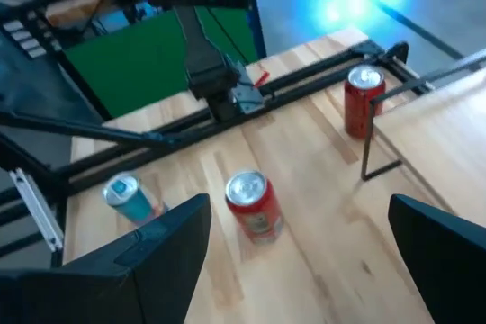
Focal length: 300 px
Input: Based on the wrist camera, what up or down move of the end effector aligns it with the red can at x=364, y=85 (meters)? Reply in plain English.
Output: Target offset 0.004 m up.
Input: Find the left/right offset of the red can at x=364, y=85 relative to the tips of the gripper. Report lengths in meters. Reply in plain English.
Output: That's 0.119 m to the right.
